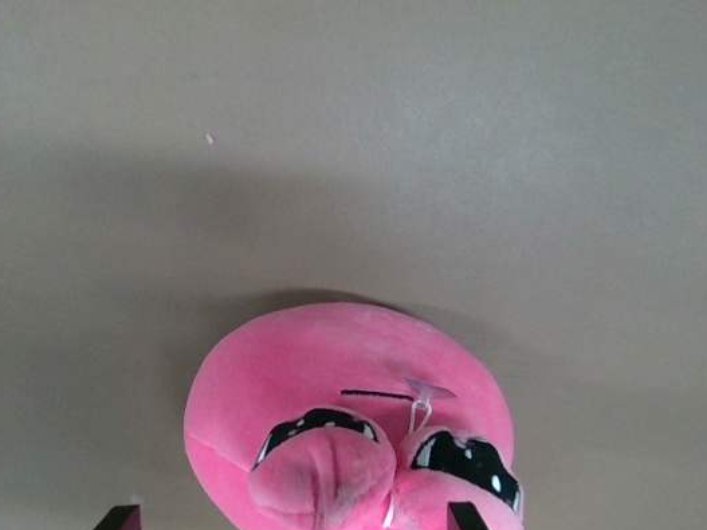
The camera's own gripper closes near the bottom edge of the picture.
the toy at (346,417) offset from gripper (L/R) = right by 0.018 meters
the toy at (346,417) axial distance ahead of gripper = 0.042 meters
